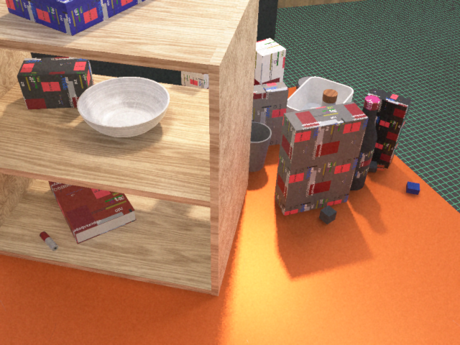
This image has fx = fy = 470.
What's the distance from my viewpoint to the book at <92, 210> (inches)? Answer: 38.8
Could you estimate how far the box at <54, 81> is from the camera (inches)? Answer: 34.0
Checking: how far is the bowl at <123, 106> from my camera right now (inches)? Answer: 35.3
